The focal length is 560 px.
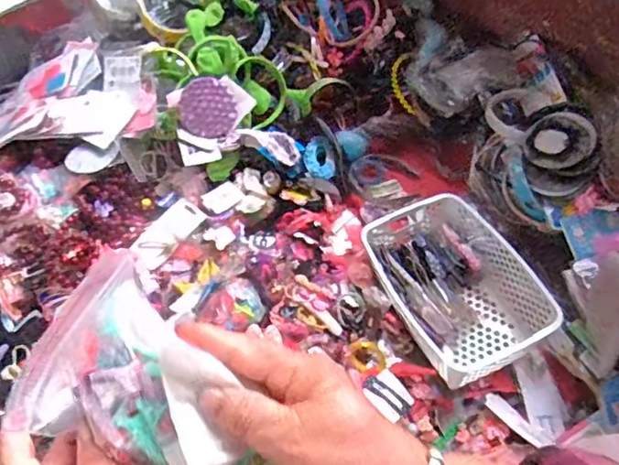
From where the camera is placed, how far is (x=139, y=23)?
3.564 feet

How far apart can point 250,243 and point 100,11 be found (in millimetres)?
582

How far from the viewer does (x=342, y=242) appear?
1006 millimetres

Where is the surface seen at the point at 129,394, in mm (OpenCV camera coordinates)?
(-92, 83, 283)

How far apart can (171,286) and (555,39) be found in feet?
2.906

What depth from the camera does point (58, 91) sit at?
1.038 meters

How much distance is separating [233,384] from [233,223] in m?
0.709

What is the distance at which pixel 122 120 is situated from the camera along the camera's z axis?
996mm

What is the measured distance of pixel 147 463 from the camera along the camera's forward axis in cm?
28.3

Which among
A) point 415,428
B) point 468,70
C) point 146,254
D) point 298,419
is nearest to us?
point 298,419

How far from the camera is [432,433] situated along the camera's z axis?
79.3 centimetres

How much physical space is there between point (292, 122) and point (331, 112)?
133 millimetres

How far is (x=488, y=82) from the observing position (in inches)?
40.37

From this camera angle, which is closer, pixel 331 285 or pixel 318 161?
pixel 331 285

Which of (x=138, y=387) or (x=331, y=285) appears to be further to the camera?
(x=331, y=285)

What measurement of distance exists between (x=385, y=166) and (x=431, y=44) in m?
0.279

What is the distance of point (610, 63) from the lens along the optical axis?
3.374 feet

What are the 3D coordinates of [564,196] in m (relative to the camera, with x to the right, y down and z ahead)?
(0.398, -0.056, 0.867)

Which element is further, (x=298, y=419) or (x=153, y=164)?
(x=153, y=164)

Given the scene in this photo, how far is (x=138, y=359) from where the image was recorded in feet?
0.950

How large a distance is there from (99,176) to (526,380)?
2.574 ft

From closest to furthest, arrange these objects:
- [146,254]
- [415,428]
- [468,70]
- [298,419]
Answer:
[298,419] → [415,428] → [146,254] → [468,70]

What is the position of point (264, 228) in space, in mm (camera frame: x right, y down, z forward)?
(-83, -8, 1017)
